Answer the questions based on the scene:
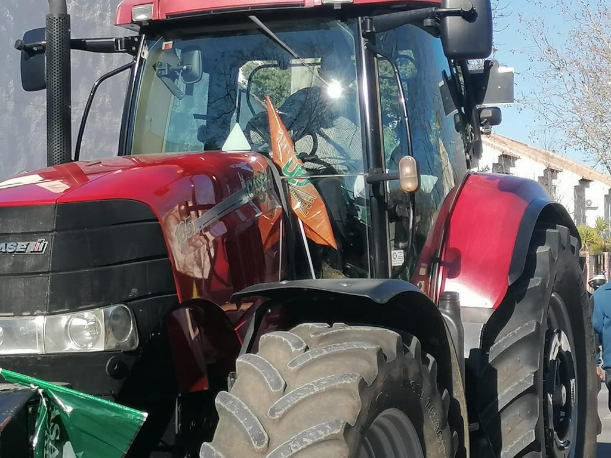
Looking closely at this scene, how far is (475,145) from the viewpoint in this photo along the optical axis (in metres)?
5.05

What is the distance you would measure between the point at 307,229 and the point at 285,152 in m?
0.35

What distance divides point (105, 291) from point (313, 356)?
718 mm

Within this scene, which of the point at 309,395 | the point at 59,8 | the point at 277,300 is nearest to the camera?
the point at 309,395

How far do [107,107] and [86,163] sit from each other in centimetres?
957

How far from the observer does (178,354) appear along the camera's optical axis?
2.97m

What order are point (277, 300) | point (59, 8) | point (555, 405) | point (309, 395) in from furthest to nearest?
1. point (555, 405)
2. point (59, 8)
3. point (277, 300)
4. point (309, 395)

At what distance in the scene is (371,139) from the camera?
3.74m

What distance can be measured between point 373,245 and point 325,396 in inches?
52.3

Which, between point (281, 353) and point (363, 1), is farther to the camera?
point (363, 1)

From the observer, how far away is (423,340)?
10.8 feet

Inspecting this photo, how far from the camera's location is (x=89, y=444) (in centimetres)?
247

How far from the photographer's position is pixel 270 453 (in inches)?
95.1

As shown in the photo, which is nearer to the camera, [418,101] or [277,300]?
[277,300]

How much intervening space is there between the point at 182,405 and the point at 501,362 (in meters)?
1.53

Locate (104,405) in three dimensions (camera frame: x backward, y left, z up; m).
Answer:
(-2.47, 0.57, -0.50)

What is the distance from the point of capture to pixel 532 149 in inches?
1570

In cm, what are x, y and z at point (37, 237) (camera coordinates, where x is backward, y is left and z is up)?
(-283, 87, -3)

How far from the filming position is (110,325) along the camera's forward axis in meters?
2.79

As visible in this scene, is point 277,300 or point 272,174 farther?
point 272,174

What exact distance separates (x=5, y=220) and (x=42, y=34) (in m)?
1.62

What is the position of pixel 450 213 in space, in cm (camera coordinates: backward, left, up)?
(-424, -71, 7)

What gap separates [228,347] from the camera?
320 cm
